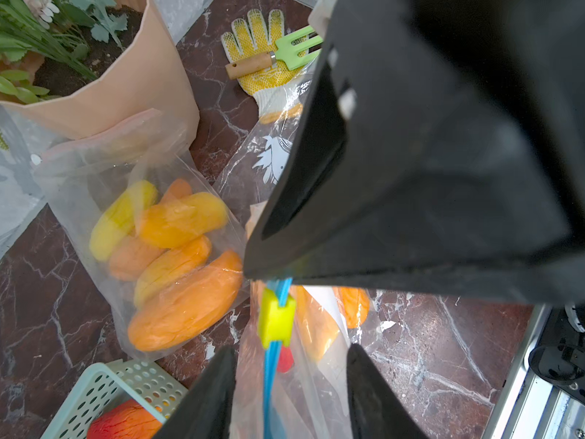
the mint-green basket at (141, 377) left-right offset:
18cm left.
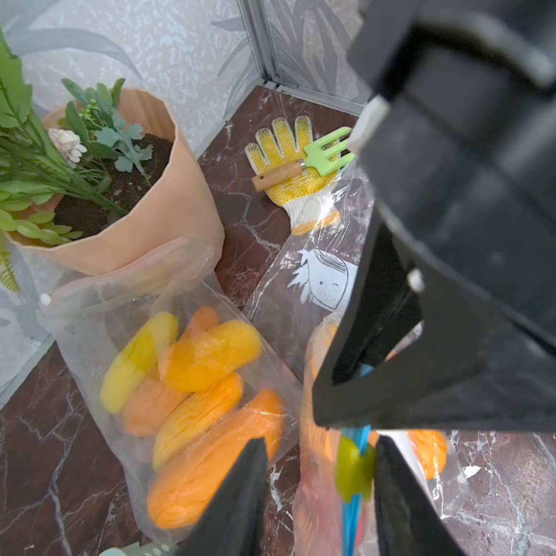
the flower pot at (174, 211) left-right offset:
15cm left.
